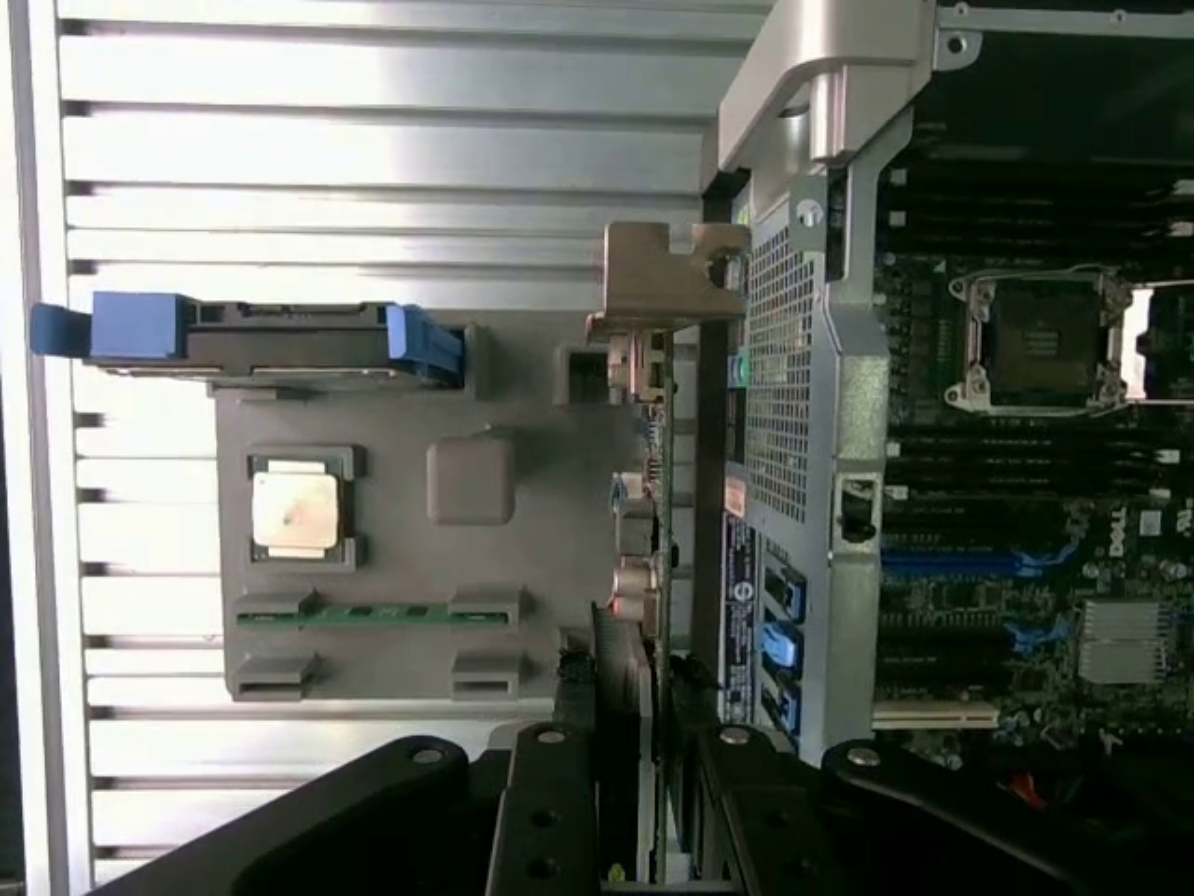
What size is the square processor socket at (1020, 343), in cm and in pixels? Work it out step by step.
Physical size ≈ 8.1 cm
Opposite edges: (965, 343), (1120, 343)
Size in the image = 1120 - 965 = 155 px
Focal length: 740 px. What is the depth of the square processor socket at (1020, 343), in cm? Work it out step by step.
Depth = focal length · physical size / size in the image = 740 · 8.1 / 155 = 38.7 cm
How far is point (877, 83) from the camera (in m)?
0.22
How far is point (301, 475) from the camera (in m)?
0.37
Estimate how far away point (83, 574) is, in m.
0.40
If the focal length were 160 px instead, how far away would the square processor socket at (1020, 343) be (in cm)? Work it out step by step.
Depth = focal length · physical size / size in the image = 160 · 8.1 / 155 = 8.4 cm
